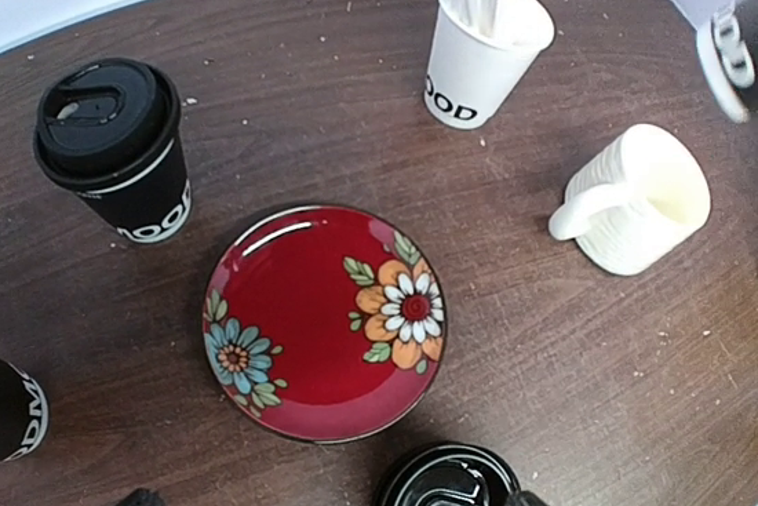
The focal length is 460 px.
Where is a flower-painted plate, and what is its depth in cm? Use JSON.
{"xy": [324, 309], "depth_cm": 30.6}
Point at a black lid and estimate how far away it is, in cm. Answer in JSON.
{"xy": [104, 115], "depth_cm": 21.8}
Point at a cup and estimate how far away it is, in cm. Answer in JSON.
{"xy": [637, 201], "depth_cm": 26.8}
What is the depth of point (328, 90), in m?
0.378
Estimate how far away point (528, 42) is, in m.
0.274
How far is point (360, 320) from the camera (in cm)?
30.4
